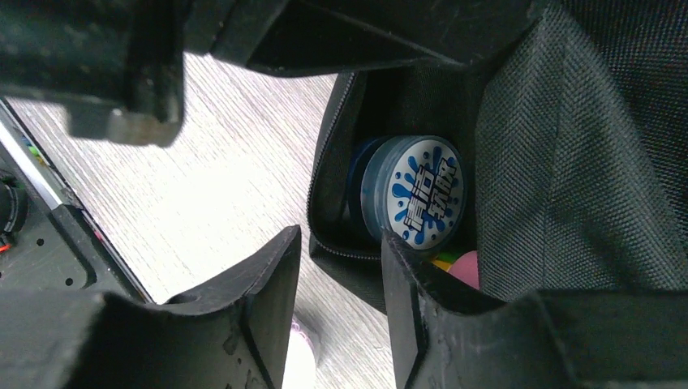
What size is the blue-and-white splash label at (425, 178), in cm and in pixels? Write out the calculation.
Actual span ≈ 5.5 cm
Edge pixels: (425, 140), (425, 249)
Span in the image = 249 - 140 = 109 px
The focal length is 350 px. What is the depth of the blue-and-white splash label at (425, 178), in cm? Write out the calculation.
Distance = focal length × actual span / span in the image = 350 × 5.5 / 109 = 17.7 cm
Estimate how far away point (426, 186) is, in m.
0.178
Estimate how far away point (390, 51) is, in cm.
7.0
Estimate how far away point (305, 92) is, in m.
0.295
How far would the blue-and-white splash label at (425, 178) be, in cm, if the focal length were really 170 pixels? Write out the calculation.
Distance = focal length × actual span / span in the image = 170 × 5.5 / 109 = 8.6 cm
